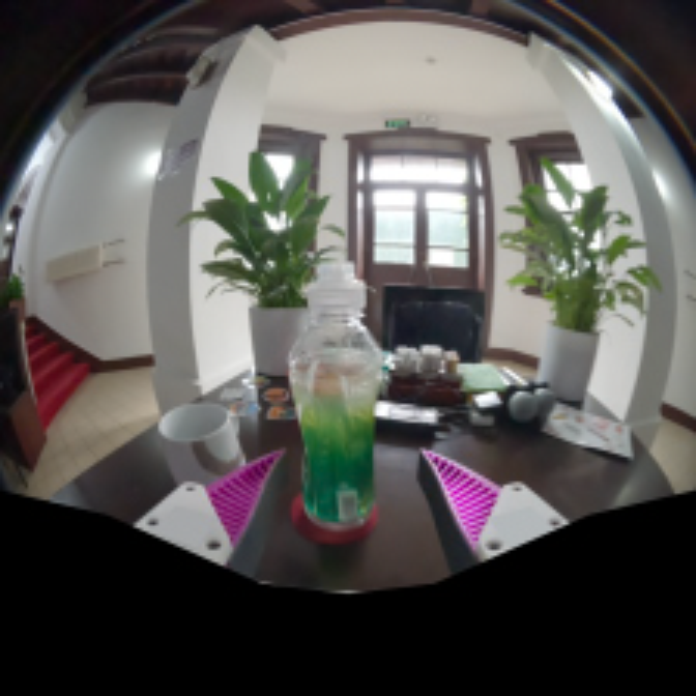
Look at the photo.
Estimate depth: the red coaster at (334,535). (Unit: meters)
0.205 meters
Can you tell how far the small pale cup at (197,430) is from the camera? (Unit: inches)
10.5 inches
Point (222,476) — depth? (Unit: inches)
8.7 inches
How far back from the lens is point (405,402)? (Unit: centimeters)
48.1 centimeters
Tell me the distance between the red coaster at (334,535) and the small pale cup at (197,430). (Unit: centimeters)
18.9 centimeters
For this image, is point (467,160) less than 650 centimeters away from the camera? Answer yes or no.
yes
